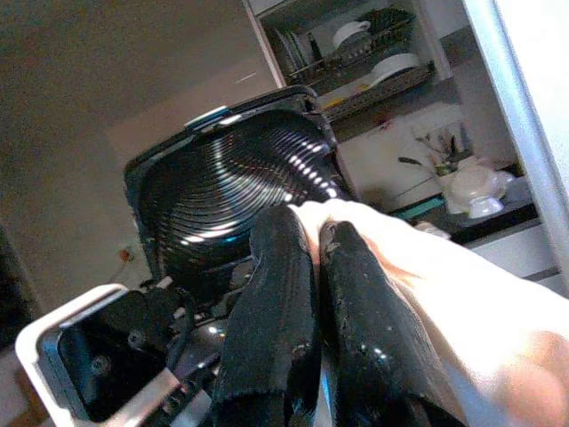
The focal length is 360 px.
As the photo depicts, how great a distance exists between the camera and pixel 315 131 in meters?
0.80

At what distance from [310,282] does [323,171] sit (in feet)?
2.37

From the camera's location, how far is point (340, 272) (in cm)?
7.1

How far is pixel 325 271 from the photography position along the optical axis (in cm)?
7.6

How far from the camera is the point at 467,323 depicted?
0.271ft

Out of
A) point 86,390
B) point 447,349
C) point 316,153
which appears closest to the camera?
point 447,349

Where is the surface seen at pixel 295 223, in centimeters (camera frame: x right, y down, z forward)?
(0.3, 0.3, 8.7)

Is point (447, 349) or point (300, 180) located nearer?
point (447, 349)

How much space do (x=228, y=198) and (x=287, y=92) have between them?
0.27 metres

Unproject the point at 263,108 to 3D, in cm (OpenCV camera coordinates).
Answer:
(-4.7, -22.5, 80.9)

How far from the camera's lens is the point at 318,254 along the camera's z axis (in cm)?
8.4

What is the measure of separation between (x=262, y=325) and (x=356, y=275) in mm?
20

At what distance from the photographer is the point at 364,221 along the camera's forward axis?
0.11 meters

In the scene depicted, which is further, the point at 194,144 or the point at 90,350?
the point at 194,144

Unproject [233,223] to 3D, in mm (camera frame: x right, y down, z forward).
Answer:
(-117, 33, 818)

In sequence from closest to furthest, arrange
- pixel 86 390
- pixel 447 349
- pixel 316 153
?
pixel 447 349 < pixel 86 390 < pixel 316 153

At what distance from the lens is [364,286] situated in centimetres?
6.6

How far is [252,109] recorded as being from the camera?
810 millimetres

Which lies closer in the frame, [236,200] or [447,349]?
[447,349]

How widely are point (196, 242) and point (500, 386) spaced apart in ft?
2.63

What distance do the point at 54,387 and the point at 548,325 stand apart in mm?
154

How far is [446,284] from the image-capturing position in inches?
3.57

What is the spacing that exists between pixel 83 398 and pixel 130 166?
0.82 meters
